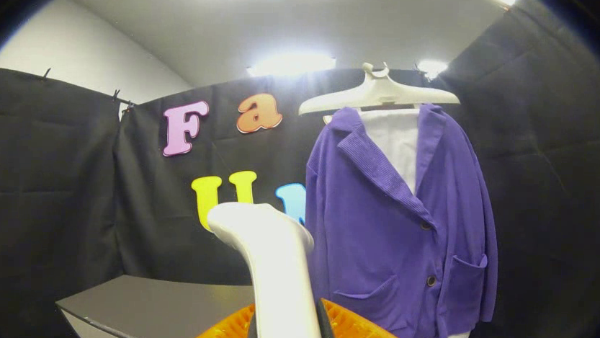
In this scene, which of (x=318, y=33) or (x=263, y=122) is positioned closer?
(x=263, y=122)

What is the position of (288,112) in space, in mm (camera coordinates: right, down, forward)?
(-54, -326, 1143)

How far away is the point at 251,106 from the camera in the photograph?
115.9cm

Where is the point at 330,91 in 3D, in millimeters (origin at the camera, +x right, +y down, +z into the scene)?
(159, -469, 1180)

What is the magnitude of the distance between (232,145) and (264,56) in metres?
2.214

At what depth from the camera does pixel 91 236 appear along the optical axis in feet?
2.331

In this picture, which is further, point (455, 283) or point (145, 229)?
point (145, 229)

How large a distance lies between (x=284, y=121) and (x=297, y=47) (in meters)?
2.077

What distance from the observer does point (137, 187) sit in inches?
38.26

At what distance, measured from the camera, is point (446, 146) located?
0.405 meters

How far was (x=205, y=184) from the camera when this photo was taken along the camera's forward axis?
3.432 feet

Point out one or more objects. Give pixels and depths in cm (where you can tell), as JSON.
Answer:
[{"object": "white shirt", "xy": [396, 138], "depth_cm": 44.6}, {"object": "white garment steamer", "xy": [277, 292], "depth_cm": 10.5}, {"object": "white hanger", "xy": [378, 94]}, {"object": "purple jacket", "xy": [400, 235], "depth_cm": 38.3}, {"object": "orange ribbed basket", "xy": [356, 336], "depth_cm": 8.0}]

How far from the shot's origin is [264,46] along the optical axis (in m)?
2.469

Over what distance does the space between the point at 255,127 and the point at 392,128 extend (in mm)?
795

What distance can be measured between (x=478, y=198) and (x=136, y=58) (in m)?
2.569

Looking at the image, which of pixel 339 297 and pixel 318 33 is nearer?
pixel 339 297

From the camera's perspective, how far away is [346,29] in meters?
2.256

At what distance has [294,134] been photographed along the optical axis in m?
1.107
